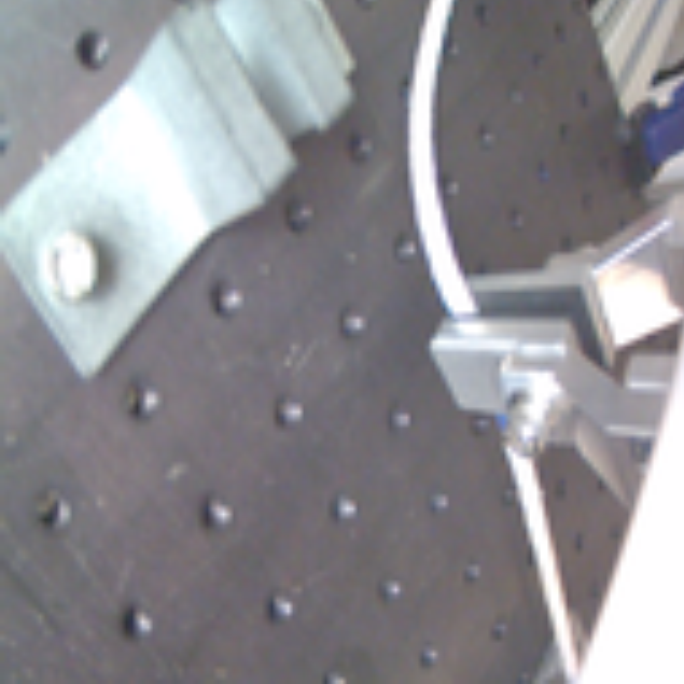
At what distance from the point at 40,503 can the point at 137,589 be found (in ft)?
0.073

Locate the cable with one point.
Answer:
(433, 185)

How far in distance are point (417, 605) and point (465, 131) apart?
0.103 meters

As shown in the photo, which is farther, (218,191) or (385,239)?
(385,239)

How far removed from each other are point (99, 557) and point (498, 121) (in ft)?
0.481

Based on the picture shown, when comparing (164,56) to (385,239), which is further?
(385,239)

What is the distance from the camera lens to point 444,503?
15.4 cm

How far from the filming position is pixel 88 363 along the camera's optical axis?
9.6 cm

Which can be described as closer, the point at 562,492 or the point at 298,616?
the point at 298,616

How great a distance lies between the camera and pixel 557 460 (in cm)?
18.9

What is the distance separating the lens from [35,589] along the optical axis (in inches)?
3.57

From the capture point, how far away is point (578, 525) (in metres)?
0.199

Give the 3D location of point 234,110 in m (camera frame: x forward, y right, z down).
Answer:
(0.099, -0.019, -0.031)

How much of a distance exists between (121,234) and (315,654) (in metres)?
0.083

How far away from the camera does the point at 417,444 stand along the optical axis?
5.83 inches

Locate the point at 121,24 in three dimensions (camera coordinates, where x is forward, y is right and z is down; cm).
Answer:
(10.1, -4.3, -4.7)

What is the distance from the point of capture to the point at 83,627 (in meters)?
0.096

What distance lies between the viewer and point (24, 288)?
91mm

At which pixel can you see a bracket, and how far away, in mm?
(164, 158), 104 mm
